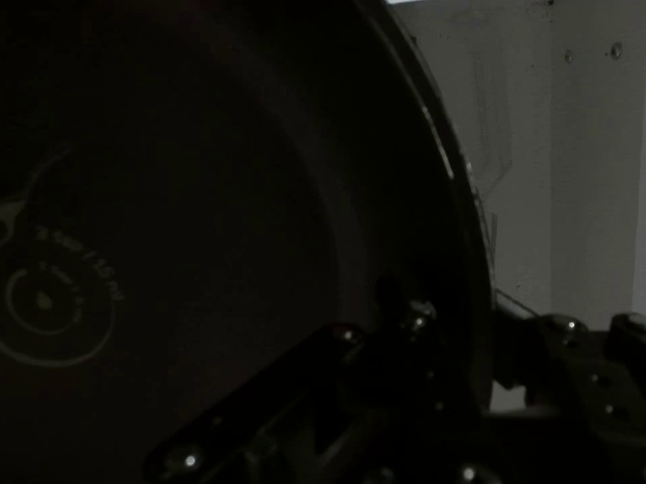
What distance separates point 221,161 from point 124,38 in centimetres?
5.0

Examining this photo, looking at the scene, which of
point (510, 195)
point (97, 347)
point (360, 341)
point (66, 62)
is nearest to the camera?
point (360, 341)

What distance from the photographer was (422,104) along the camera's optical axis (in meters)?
0.136

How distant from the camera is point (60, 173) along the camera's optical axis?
0.181m

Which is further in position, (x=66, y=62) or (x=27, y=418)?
(x=27, y=418)

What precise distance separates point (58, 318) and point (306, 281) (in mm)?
98

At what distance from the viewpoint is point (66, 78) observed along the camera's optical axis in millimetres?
171

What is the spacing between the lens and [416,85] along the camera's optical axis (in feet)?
0.446

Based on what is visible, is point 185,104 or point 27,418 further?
point 27,418

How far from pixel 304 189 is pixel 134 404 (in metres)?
0.112

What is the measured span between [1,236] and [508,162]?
31.6 centimetres

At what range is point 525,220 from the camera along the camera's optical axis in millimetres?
376

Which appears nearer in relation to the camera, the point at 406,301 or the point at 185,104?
the point at 406,301

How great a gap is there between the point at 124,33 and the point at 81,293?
0.316 feet

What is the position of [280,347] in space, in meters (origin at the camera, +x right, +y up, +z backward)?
(-0.016, -0.041, -0.191)

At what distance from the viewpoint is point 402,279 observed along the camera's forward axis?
166mm

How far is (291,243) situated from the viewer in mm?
181

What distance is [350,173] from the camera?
16.9cm

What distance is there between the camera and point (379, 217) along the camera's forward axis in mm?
169

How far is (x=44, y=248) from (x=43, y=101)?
0.175ft

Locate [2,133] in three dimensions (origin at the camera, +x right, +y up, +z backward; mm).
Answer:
(-112, 38, -177)

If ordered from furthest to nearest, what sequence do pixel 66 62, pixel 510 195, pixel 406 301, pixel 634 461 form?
pixel 510 195 → pixel 66 62 → pixel 406 301 → pixel 634 461

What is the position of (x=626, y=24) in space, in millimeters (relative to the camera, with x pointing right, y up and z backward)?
(163, 117, -261)
